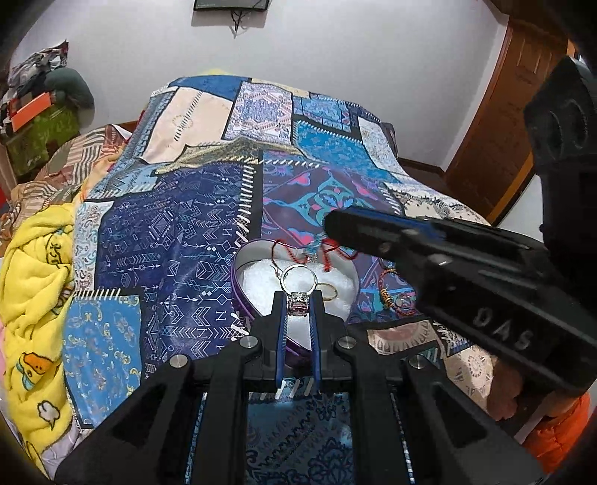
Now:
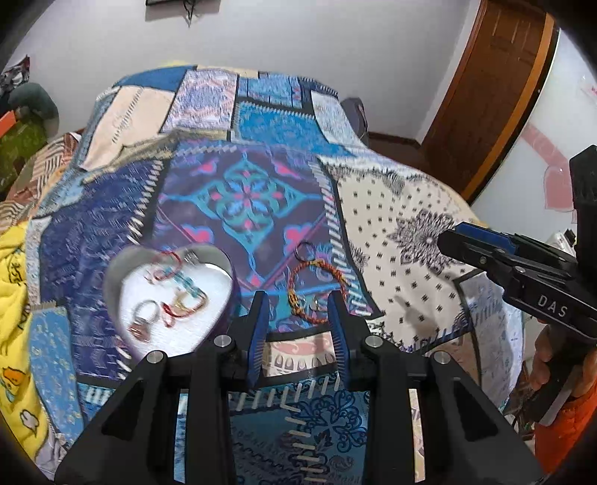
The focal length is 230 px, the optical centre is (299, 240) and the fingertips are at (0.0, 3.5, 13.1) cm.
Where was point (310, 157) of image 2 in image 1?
[378, 182]
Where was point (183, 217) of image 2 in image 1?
[287, 221]
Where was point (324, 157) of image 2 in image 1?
[386, 183]
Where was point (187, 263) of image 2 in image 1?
[309, 261]
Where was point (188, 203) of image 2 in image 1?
[291, 209]
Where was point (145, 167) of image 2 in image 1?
[235, 169]
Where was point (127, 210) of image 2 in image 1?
[227, 207]
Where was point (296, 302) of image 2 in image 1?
[388, 299]
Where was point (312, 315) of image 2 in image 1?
[398, 310]
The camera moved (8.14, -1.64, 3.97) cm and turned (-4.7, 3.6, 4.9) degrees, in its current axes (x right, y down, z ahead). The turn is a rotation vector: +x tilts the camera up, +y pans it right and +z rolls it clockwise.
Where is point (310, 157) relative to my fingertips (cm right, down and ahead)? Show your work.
Same point in image 1: (378, 182)
Lens distortion: too large to triangulate
Estimated depth ≈ 31.0 cm
Right of the camera ≈ 1.6 cm
Down from the camera ≈ -11.7 cm
From the fingertips = (right, down, depth) - fingertips = (1.6, -11.7, 31.0) - (0.0, 3.5, 13.1) = (1.6, -15.2, 17.9) cm
If I closed now, would that point be between the fingertips? no
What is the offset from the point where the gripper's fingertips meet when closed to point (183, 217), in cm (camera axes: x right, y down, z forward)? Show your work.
Same point in image 1: (287, 221)
Lens distortion: too large to triangulate
Estimated depth ≈ 19.9 cm
Right of the camera ≈ -11.2 cm
Down from the camera ≈ -2.2 cm
From the fingertips = (right, down, depth) - fingertips = (-11.2, -2.2, 19.9) - (0.0, 3.5, 13.1) = (-11.2, -5.7, 6.8) cm
If I closed now, would that point be between the fingertips? no
